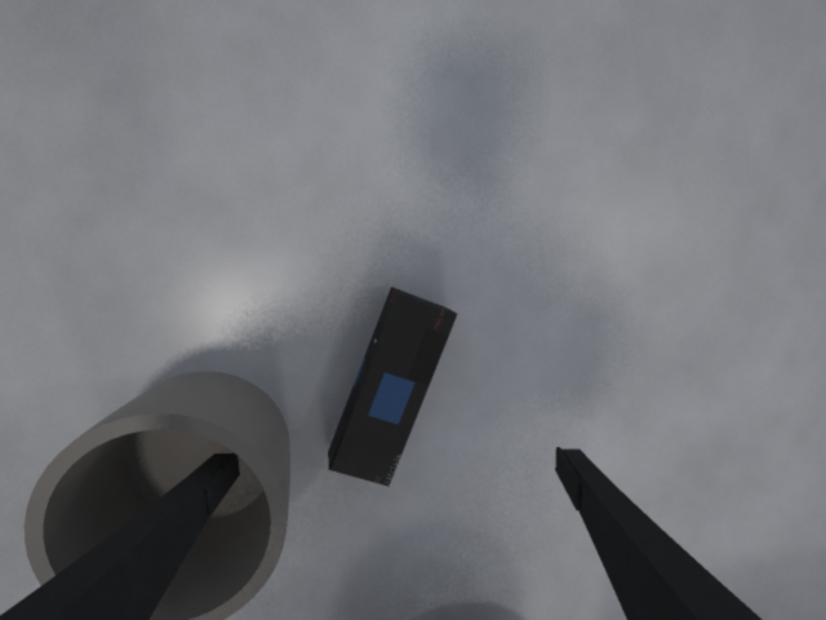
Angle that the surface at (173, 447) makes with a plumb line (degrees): 90 degrees
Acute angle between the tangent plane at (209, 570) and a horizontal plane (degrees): 87 degrees
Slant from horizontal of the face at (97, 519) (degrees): 87 degrees
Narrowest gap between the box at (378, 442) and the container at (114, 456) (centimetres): 1.4 centimeters
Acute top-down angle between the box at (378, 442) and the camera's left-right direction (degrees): 68 degrees
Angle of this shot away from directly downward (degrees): 13 degrees
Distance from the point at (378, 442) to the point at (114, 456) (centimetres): 9.5 centimeters
